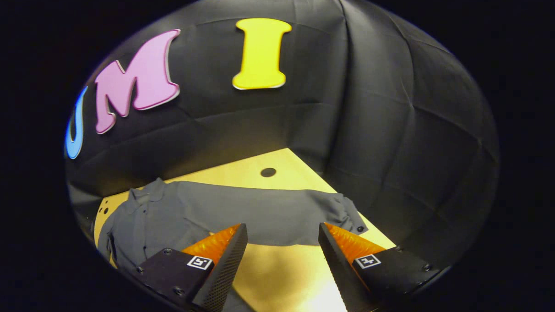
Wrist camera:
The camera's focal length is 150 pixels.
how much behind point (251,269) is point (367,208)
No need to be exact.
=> 38 cm.
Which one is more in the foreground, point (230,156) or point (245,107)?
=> Point (245,107).
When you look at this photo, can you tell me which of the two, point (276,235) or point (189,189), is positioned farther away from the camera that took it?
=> Point (189,189).
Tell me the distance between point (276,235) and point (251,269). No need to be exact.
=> 9 cm.
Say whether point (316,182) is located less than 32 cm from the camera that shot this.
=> No.
